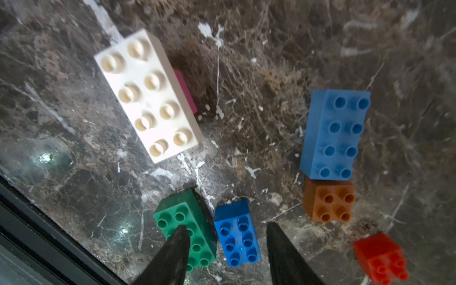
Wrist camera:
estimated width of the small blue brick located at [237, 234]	31 mm
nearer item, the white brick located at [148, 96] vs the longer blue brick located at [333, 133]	The white brick
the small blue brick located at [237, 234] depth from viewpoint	139 mm
